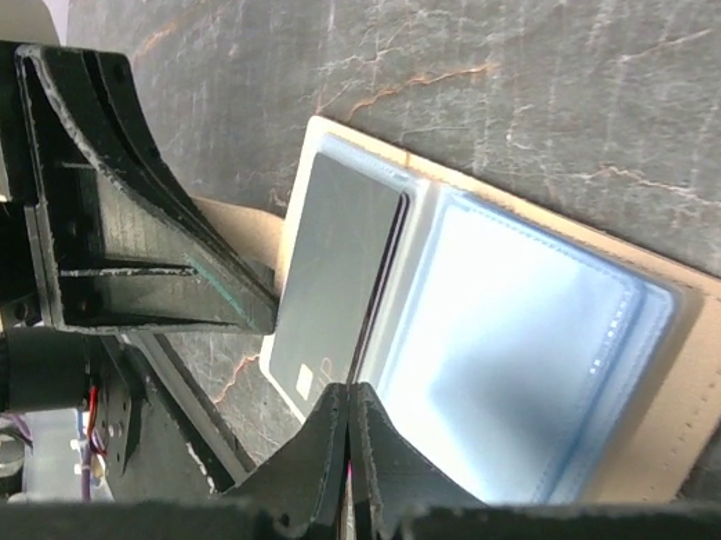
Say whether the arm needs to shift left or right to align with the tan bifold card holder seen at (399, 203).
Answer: right
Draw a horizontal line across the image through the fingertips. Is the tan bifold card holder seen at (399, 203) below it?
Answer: no
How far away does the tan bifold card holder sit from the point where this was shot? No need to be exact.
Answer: 0.17m
